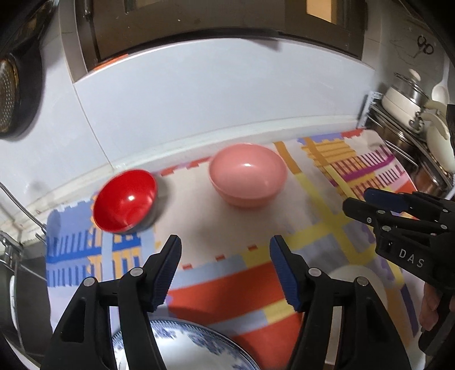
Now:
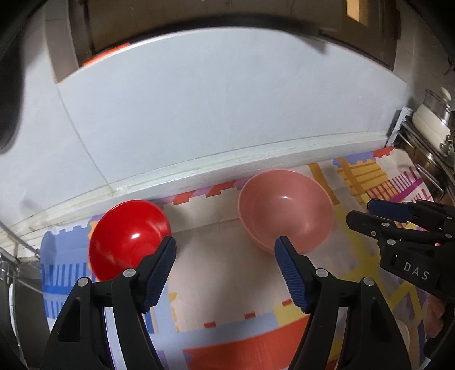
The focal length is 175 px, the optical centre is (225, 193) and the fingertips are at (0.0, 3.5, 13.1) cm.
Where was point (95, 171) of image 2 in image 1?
[100, 152]
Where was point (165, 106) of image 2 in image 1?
[154, 100]
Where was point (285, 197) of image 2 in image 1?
[247, 164]
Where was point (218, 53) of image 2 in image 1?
[191, 60]
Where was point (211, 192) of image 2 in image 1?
[191, 165]
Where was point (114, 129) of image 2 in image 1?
[117, 117]
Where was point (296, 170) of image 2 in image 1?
[257, 144]
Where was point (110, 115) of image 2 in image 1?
[114, 107]
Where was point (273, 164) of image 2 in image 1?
[241, 142]
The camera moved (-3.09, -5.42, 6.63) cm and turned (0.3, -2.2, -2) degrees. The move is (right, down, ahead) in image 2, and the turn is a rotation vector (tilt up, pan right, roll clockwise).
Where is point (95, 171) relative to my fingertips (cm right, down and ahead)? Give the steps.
Same point in image 1: (100, 152)
Lens distortion: too large to triangulate
Depth by eye: about 21.6 cm
Right of the camera: about -20.4 cm
Down from the camera: about -3.4 cm
Offset = (right, down, depth) - fingertips = (-20.4, -3.4, 21.6) - (0.0, 3.5, 13.1) = (-20.4, -6.9, 8.5) cm
Between the fingers? no
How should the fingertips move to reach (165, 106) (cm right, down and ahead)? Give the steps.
Same point in image 1: (154, 100)
Lens distortion: too large to triangulate
Depth by eye: about 18.7 cm
Right of the camera: about -7.4 cm
Down from the camera: about -10.7 cm
Offset = (right, down, depth) - fingertips = (-7.4, -10.7, 18.7) - (0.0, 3.5, 13.1) = (-7.4, -14.2, 5.6) cm
Between the fingers? no
